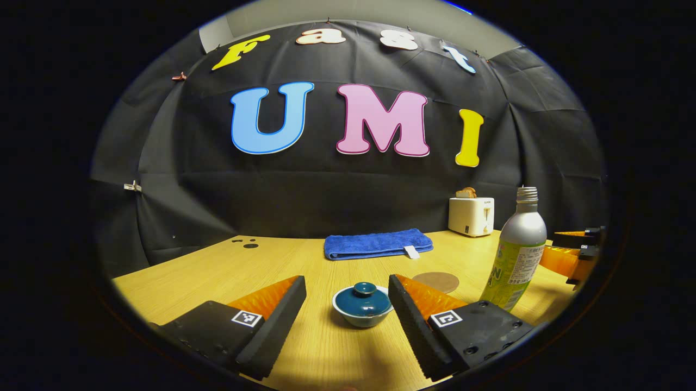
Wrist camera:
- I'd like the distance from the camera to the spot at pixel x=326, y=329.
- The camera is 16 centimetres from the spot at pixel x=326, y=329.
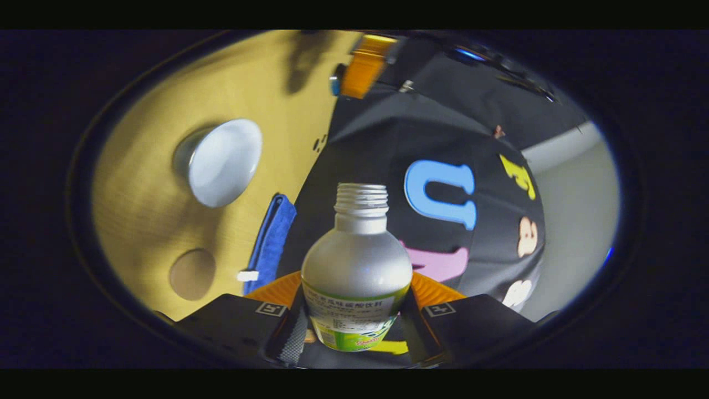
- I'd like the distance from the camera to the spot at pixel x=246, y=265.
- The camera is 29 centimetres from the spot at pixel x=246, y=265.
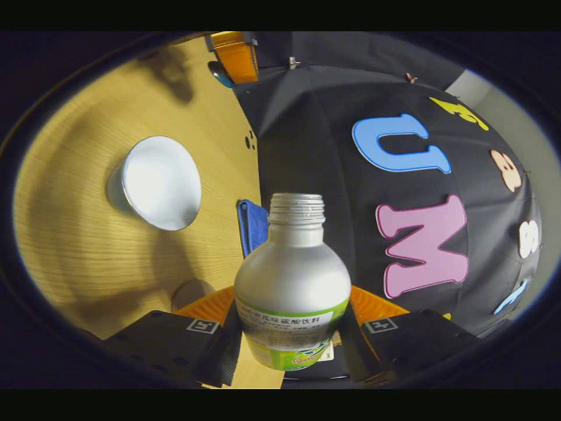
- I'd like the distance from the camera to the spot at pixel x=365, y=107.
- The camera is 46 centimetres from the spot at pixel x=365, y=107.
